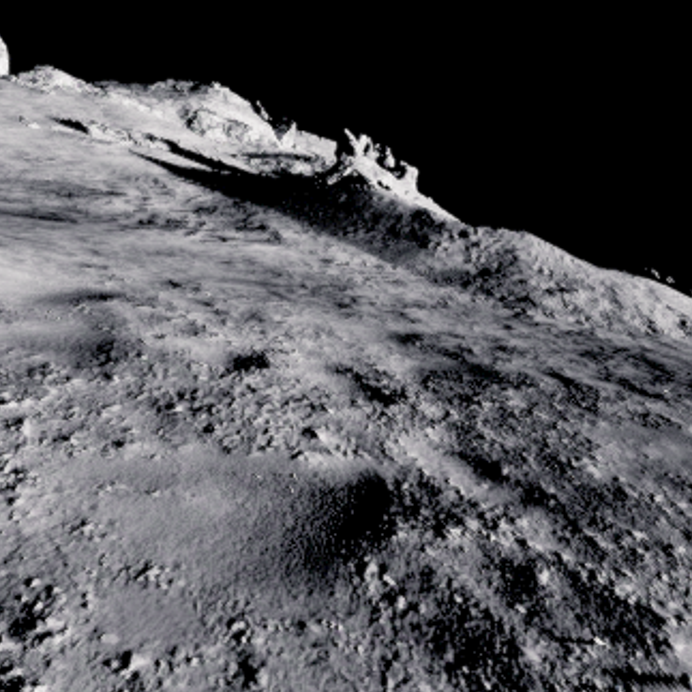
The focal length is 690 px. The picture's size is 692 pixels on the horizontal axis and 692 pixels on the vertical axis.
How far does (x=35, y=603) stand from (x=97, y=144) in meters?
37.0

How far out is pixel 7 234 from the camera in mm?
9791

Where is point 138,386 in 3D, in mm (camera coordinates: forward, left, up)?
(4286, 1296, -233)

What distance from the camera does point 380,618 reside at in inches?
100

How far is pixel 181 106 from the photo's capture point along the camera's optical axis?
5173 cm

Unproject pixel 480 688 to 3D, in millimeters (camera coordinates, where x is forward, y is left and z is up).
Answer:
(2307, -418, -1054)

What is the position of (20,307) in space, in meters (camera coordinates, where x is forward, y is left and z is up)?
(5.51, 2.66, 0.33)

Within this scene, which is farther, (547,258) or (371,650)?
(547,258)

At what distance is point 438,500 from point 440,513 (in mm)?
163

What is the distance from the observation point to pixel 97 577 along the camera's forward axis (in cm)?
244

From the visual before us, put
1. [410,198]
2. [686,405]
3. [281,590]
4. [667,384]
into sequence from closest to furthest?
1. [281,590]
2. [686,405]
3. [667,384]
4. [410,198]

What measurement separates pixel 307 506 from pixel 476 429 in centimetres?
231

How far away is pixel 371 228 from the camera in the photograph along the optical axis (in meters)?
28.0

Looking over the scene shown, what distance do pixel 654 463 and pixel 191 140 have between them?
1824 inches

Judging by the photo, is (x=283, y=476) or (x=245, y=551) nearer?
(x=245, y=551)

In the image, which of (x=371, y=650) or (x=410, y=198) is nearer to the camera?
(x=371, y=650)

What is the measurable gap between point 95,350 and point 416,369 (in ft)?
10.8

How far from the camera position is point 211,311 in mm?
7123

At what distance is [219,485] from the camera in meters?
3.26

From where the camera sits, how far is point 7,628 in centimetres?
212

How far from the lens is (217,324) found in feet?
21.5

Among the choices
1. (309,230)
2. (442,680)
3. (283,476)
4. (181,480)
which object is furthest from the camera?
(309,230)

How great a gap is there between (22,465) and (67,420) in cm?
56
